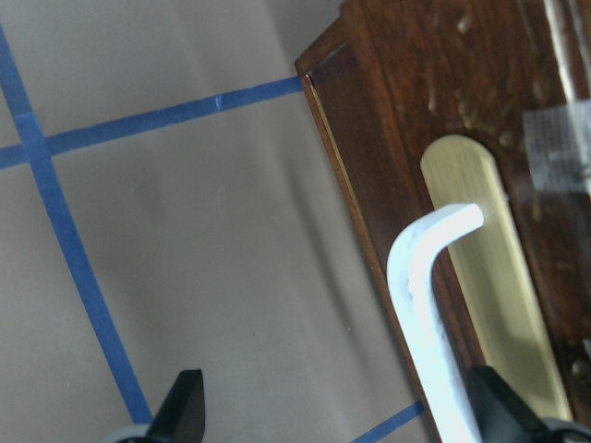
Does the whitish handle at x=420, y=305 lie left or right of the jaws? right
